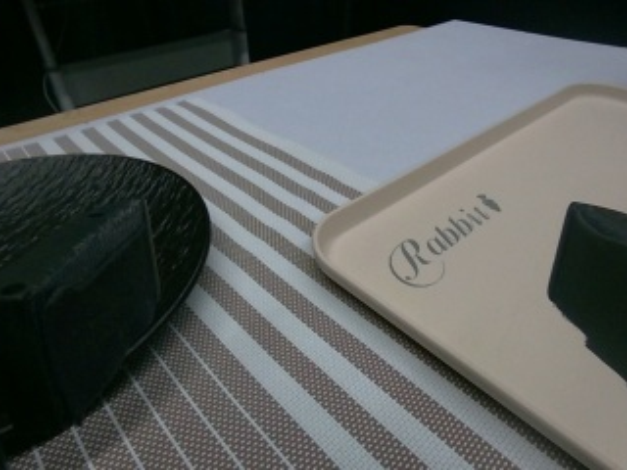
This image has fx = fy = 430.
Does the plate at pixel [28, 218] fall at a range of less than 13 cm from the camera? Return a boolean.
false

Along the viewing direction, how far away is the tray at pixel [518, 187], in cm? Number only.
28.7

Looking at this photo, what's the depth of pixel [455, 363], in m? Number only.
0.170

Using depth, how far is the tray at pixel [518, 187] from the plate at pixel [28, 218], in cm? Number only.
30.6

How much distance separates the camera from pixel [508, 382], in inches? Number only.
6.6

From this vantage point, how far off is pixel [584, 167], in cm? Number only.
31.0

